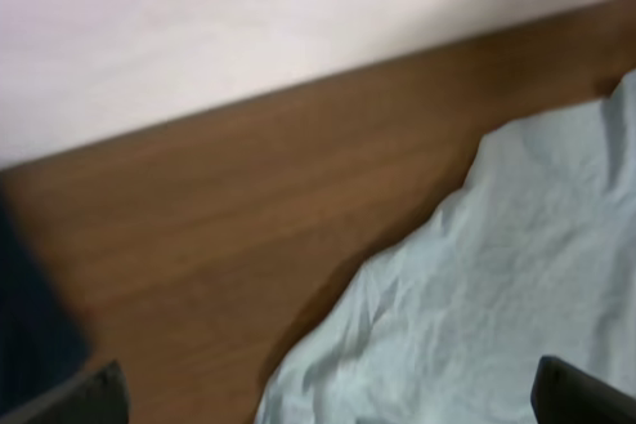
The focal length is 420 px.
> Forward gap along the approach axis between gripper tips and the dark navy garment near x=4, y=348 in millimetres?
171
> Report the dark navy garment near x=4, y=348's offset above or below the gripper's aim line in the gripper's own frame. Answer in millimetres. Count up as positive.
-144
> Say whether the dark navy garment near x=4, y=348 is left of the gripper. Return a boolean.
true
